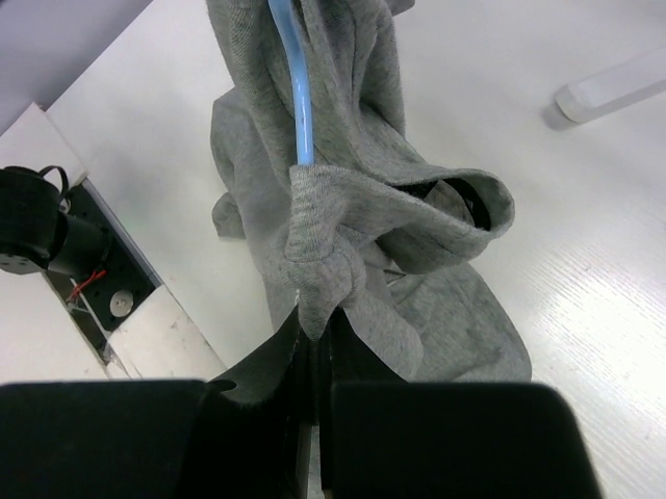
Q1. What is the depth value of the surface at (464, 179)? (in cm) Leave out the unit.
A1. 15

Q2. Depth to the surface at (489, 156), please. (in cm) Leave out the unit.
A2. 38

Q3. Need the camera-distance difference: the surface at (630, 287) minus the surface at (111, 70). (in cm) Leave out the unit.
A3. -25

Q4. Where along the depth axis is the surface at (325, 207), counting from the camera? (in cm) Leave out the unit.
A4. 10

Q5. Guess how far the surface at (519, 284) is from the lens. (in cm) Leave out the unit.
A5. 34

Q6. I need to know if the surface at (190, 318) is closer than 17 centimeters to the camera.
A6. no

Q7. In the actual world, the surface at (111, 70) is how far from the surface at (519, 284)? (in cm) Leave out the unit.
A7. 59

